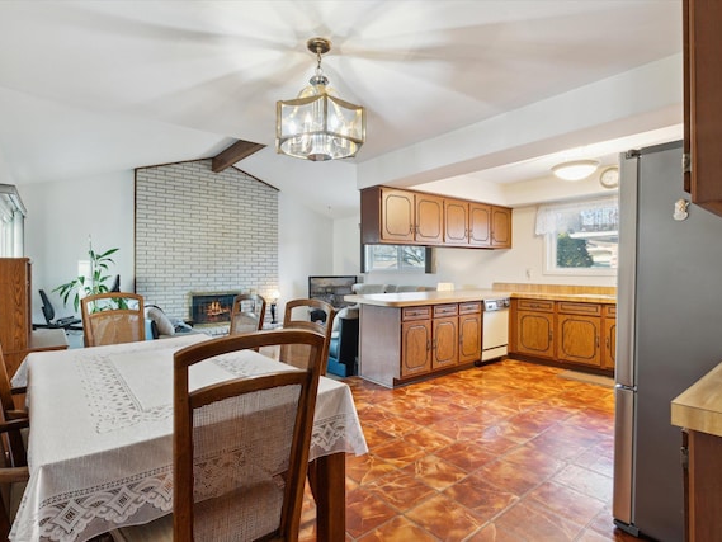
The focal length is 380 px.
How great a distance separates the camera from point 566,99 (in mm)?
2418

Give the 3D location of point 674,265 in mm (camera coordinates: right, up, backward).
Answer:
(1301, 21, -1665)

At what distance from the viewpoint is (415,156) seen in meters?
3.40

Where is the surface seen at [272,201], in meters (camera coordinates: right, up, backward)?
(-1.84, 1.44, -7.84)

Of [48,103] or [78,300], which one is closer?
[48,103]

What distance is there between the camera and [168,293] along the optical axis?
6.43 meters

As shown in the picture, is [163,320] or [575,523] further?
[163,320]

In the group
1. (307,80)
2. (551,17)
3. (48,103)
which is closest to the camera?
(551,17)

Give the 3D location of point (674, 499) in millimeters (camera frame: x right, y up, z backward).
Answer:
(1294, -946, -1656)

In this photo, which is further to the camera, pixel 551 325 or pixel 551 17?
pixel 551 325

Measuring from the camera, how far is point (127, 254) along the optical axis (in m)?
6.14

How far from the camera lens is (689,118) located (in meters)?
0.94

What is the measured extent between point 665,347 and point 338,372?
3174mm

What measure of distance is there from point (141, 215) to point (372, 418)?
533cm

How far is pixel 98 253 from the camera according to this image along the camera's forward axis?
5858mm

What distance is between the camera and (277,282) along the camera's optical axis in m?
7.91

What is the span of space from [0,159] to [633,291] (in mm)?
5201

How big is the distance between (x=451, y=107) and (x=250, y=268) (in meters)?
5.72

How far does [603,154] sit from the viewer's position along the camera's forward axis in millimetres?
3797

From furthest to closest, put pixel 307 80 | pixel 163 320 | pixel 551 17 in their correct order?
pixel 163 320
pixel 307 80
pixel 551 17

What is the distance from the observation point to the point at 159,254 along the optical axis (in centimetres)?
638

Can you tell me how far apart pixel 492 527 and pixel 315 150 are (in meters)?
2.03

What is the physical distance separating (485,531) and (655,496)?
0.73 meters
